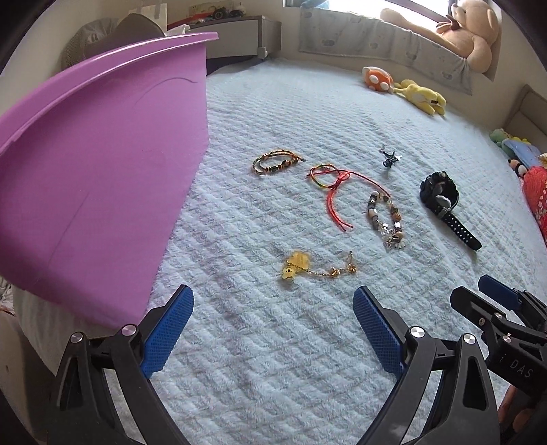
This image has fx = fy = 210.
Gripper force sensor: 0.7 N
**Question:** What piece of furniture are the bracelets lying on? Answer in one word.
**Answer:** Bed

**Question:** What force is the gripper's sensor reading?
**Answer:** 0.7 N

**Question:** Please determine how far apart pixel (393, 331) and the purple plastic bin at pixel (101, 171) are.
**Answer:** About 164 millimetres

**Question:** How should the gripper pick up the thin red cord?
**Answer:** Pinch it gently and lift slowly so that it doesn't snag or pull the other pieces along.

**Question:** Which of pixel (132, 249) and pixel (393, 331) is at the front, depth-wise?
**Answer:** Pixel (393, 331)

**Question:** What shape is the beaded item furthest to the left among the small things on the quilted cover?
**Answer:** It is a loop, roughly an oval, with loose ends.

